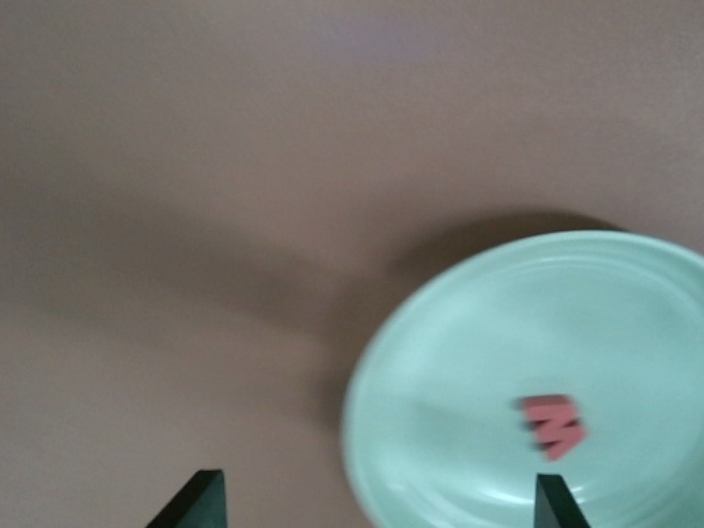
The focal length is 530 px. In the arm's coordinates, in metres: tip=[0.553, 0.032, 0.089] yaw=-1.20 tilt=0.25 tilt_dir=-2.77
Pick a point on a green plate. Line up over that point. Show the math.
Green plate: at (390, 372)
Where the gripper would land: (392, 366)
Offset right in the image ~ -0.001 m
Offset up in the image ~ -0.005 m
Image right, in the arm's axes = (cos(yaw), sin(yaw)) = (cos(-1.20), sin(-1.20)) = (0.362, -0.932)
Image up, in the arm's axes = (-sin(yaw), cos(yaw)) = (0.932, 0.362)
Move = offset right * image right + offset up * image up = -0.001 * (0.362, -0.932) + (-0.005) * (0.932, 0.362) = (-0.005, -0.001) m
Goal = tip + move = (0.553, 0.032) + (-0.005, -0.001) = (0.548, 0.031) m
Length of the move = sqrt((-0.005)**2 + (-0.001)**2) = 0.005 m
Lined up already (within 0.02 m)? 0.005 < 0.02, so yes
